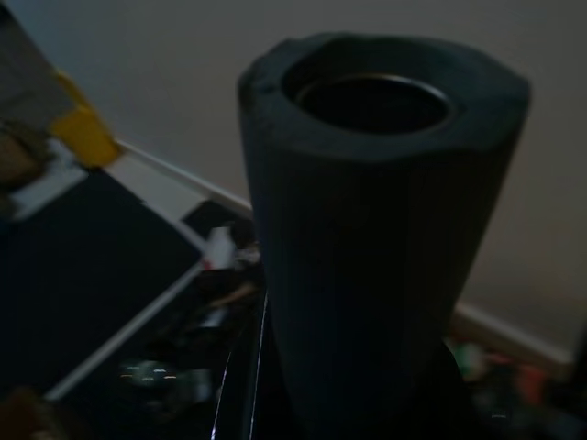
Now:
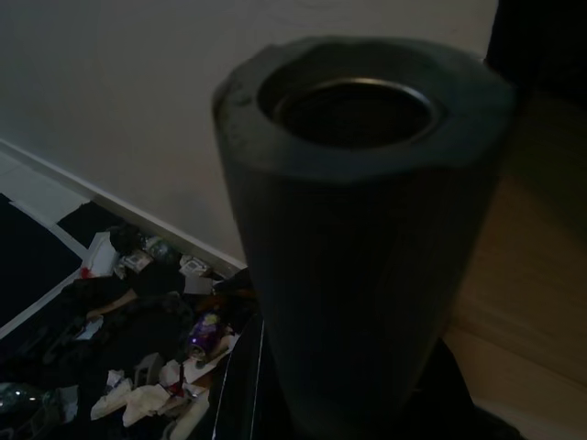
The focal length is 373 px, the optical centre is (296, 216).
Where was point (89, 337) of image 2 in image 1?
[213, 325]
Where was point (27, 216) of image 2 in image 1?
[155, 214]
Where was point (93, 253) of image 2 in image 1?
[211, 247]
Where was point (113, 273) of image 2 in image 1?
[230, 265]
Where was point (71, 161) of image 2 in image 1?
[190, 162]
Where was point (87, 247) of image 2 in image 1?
[206, 242]
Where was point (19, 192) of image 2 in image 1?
[148, 194]
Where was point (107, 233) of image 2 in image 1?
[223, 228]
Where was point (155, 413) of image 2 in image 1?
hidden
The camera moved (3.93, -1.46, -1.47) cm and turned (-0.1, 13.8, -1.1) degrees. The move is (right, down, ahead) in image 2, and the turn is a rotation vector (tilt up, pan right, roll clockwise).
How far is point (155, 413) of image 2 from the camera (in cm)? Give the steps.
Match in image 1: hidden, so can't triangulate
Depth by eye ≈ 47.8 cm
